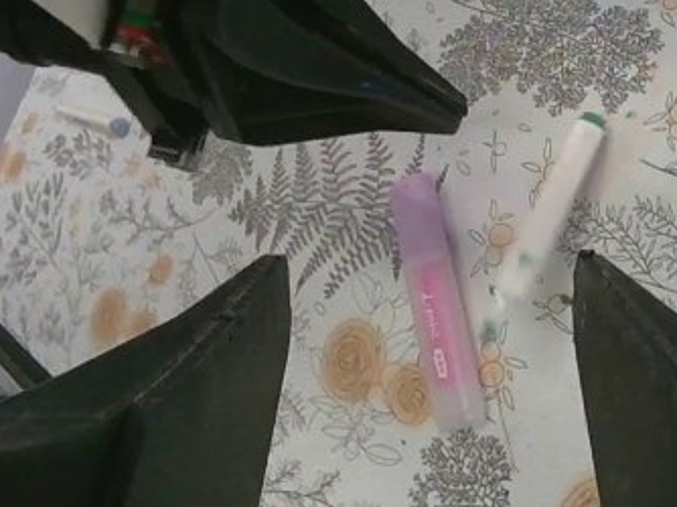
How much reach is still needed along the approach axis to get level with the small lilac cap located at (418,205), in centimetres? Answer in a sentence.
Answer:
I'd say 14.4 cm.
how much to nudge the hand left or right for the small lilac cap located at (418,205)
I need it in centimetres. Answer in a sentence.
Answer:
My estimate is 0.9 cm left.
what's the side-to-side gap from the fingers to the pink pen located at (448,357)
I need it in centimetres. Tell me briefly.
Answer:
About 0.5 cm right.
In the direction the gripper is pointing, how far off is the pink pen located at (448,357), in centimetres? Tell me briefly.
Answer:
7.6 cm or so.
